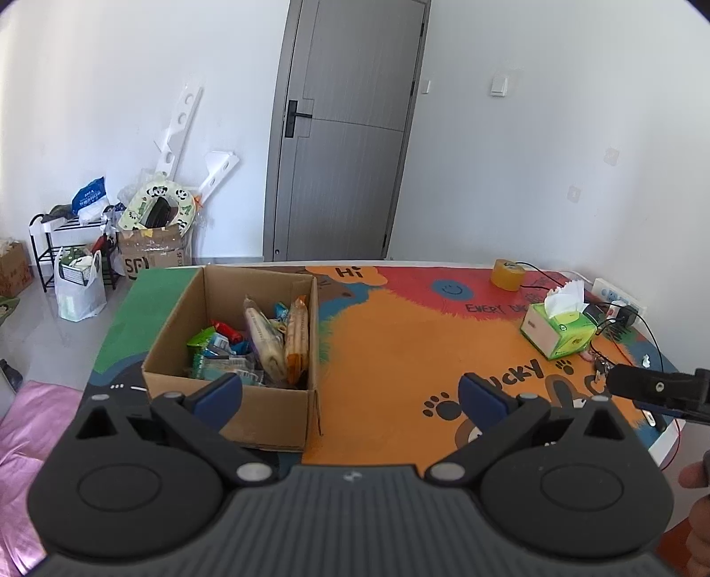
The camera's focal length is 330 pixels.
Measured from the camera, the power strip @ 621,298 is 67.1 cm away.
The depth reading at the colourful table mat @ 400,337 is 49.5 cm.
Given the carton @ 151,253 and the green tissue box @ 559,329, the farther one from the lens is the carton.
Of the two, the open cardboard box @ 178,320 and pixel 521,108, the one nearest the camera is the open cardboard box @ 178,320.
